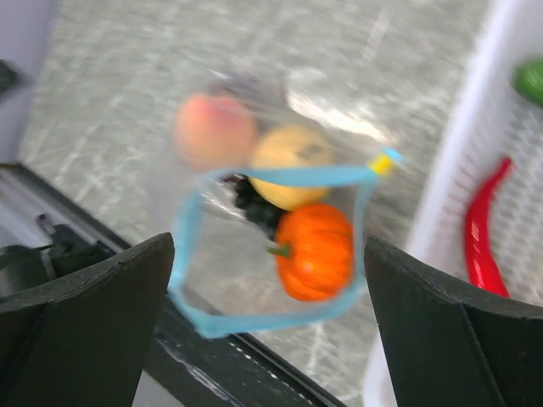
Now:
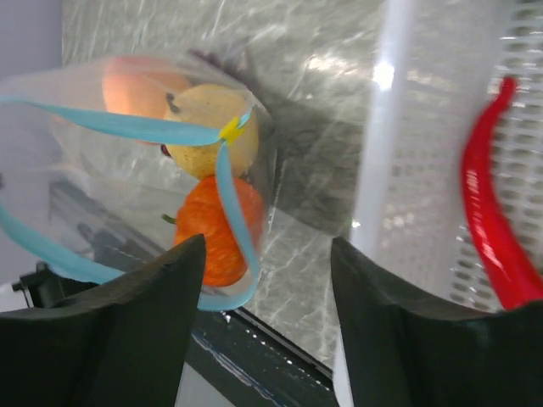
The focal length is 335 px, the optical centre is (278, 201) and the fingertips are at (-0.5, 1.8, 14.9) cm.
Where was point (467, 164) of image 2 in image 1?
[472, 217]
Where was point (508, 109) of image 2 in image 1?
[502, 180]
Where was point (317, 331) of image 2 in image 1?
[308, 347]
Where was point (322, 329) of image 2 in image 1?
[314, 345]
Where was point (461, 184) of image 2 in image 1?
[465, 232]
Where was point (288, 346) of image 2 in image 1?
[274, 362]
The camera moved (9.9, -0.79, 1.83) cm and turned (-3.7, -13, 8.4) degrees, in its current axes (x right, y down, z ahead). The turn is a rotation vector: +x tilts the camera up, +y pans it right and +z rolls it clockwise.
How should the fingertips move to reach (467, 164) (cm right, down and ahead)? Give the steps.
In image 1: (472, 217)
Lens distortion: small
Corrected for the turn = (472, 217) rotated by (3.7, 13, -8.4) degrees = (590, 156)
Parallax in x = 590 − 467 = 123 px
Pixels from centre = 590 − 278 = 312 px
Depth = (focal length × move right − pixels from centre × move ahead) ÷ parallax = (335 × 9.9 − 312 × 1.83) ÷ 123 = (3316.5 − 570.96) ÷ 123 = 2745.54 ÷ 123 = 22.3 cm
Right of the camera ≈ 12.7 cm
Down from the camera ≈ -2.6 cm
From the fingertips = (right, down, depth) − fingertips = (12.7, -2.6, 22.3) − (-0.5, 1.8, 14.9) = (13.2, -4.4, 7.4) cm
Would closing now pinch that exact spot? no
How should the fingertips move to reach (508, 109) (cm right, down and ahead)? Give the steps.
In image 1: (502, 180)
Lens distortion: small
Corrected for the turn = (502, 180) rotated by (3.7, 13, -8.4) degrees = (628, 105)
Parallax in x = 628 − 508 = 120 px
Pixels from centre = 628 − 278 = 350 px
Depth = (focal length × move right − pixels from centre × move ahead) ÷ parallax = (335 × 9.9 − 350 × 1.83) ÷ 120 = (3316.5 − 640.5) ÷ 120 = 2676 ÷ 120 = 22.3 cm
Right of the camera ≈ 15.6 cm
Down from the camera ≈ -6.2 cm
From the fingertips = (right, down, depth) − fingertips = (15.6, -6.2, 22.3) − (-0.5, 1.8, 14.9) = (16.1, -8.0, 7.4) cm
Would closing now pinch that exact spot? no
